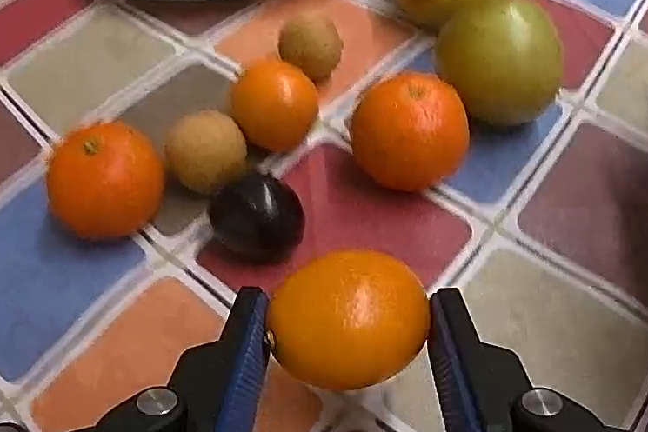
<question>Planning a pinch grasp: is the orange seen at <346, 320> narrower than the 20 mm finger gap? (yes/no)</question>
<answer>No.</answer>
